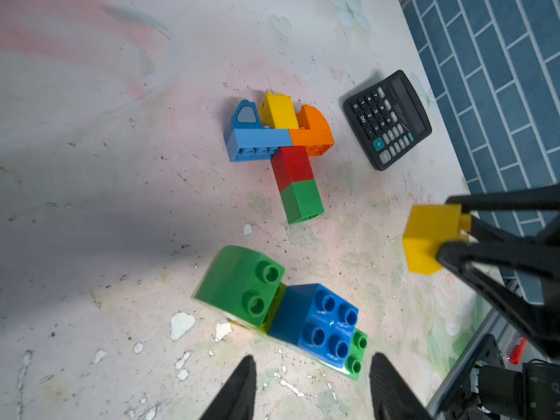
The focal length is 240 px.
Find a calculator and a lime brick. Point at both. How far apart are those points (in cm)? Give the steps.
Calculator: pixel (386, 116), depth: about 39.4 cm
Lime brick: pixel (301, 198), depth: about 25.9 cm
Difference in the image plane: about 19.4 cm
Depth difference = 39.4 - 25.9 = 13.5 cm
Distance = sqrt(difference in the image plane^2 + depth difference^2) = sqrt(19.4^2 + 13.5^2) = 23.6 cm
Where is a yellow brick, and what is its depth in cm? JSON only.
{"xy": [277, 112], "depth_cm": 26.5}
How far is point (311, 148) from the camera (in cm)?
29.5
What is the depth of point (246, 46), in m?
0.302
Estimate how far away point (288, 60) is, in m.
0.335
